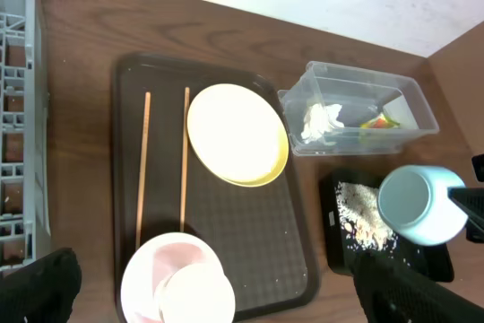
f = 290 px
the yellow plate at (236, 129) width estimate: 7.3in
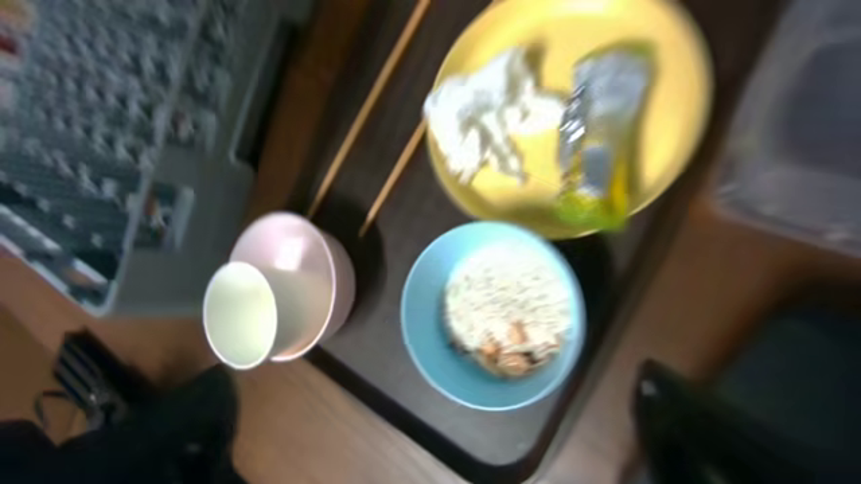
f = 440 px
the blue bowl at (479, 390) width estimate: 4.9in
